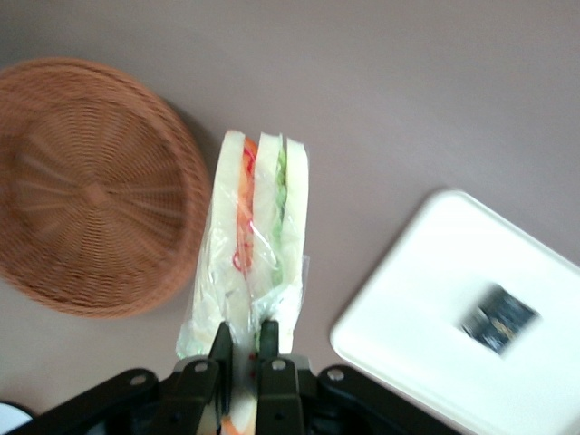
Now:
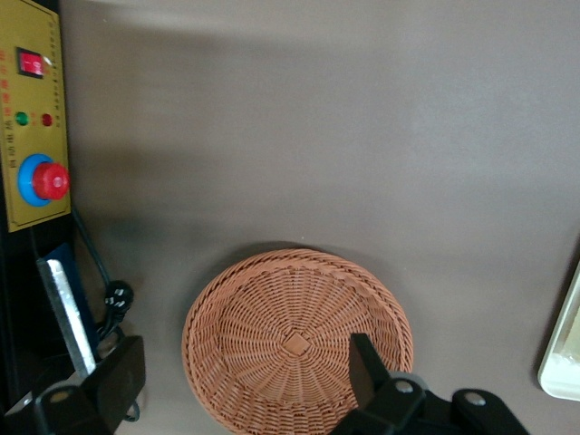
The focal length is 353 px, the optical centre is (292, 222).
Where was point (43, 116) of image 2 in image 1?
out of view
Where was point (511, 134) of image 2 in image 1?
[392, 61]
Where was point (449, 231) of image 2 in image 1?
[297, 140]
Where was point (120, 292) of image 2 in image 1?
out of view
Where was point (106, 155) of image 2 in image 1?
out of view
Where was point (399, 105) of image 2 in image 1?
out of view
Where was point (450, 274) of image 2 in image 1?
hidden
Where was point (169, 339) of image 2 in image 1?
out of view
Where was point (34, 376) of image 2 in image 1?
out of view
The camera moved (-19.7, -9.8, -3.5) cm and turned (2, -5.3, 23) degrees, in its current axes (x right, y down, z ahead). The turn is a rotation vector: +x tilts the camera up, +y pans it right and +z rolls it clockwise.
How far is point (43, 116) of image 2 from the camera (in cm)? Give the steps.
In image 1: out of view, so can't triangulate
Depth by eye ≈ 38.6 cm
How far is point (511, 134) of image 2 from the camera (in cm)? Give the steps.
In image 1: (392, 61)
Lens distortion: small
With the camera's turn undone = (392, 61) rotated by (-2, 5.3, -23) degrees = (356, 39)
Shift in x = 356 − 511 = -155 px
Pixels from centre = 356 − 292 = 64 px
Depth = (focal length × move right − pixels from centre × move ahead) / shift = (353 × (-19.7) − 64 × (-3.5)) / (-155) = (-6954.1 − (-224)) / (-155) = -6730.1 / (-155) = 43.4 cm
